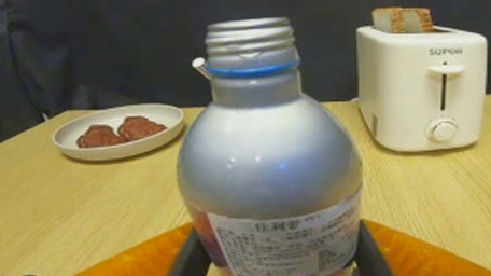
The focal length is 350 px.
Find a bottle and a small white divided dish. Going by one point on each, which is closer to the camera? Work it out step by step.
Bottle: at (268, 169), depth ≈ 10.2 cm
Small white divided dish: at (158, 112), depth ≈ 61.1 cm
Comparison: 10.2 < 61.1
Closer to the camera: bottle
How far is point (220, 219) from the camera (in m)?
0.108
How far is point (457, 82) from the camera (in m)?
0.363
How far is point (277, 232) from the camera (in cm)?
10.6
